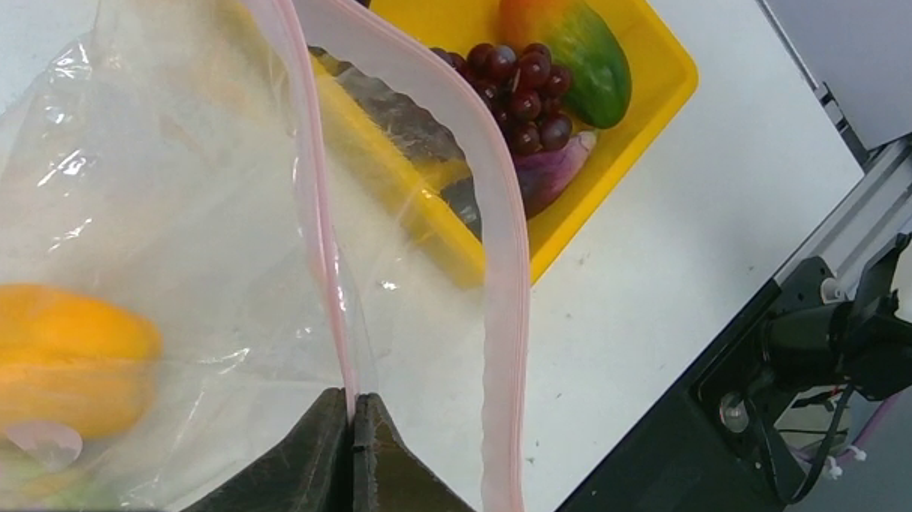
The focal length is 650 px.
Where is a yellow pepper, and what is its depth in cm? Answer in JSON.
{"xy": [54, 352], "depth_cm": 29.6}
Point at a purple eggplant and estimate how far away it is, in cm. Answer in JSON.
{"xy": [550, 167], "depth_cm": 43.1}
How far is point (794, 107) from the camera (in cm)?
59.5
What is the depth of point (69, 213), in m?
0.352
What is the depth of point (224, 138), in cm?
38.3
